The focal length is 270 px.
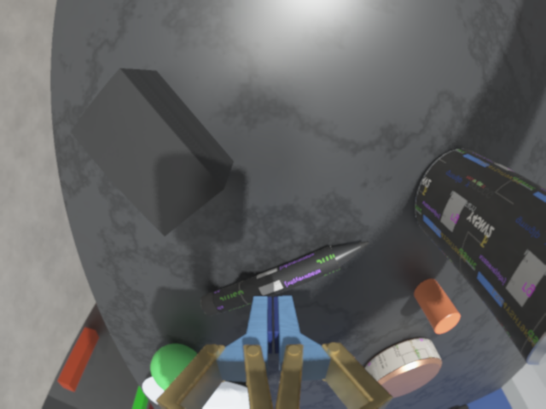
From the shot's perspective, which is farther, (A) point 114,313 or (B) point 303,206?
(A) point 114,313

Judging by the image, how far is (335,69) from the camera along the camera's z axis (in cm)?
12.2

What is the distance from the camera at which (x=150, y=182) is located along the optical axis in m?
0.10

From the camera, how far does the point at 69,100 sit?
0.388ft

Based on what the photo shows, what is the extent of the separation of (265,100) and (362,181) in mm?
72

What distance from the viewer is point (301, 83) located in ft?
0.41

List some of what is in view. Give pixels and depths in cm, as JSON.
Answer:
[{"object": "can", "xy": [491, 239], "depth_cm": 8.6}, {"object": "ball", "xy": [170, 363], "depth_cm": 17.7}, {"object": "cylinder", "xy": [436, 306], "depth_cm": 16.4}, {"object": "marker", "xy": [280, 279], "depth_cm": 16.0}, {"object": "block", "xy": [153, 147], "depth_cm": 9.7}]

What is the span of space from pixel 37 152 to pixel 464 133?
69.6 centimetres

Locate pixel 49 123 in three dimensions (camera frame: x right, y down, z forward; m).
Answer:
(-0.509, -0.183, 0.432)

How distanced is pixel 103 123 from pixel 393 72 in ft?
0.47

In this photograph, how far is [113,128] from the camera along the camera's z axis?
92mm

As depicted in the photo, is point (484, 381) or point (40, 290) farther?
point (40, 290)

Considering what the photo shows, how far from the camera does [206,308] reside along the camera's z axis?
0.554 ft

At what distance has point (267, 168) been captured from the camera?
0.14 m

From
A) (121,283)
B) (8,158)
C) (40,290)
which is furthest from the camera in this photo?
(40,290)

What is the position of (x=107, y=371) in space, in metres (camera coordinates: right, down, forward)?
(-1.603, 1.620, 1.849)

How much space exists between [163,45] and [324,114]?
0.09 metres

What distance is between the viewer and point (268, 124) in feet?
0.44
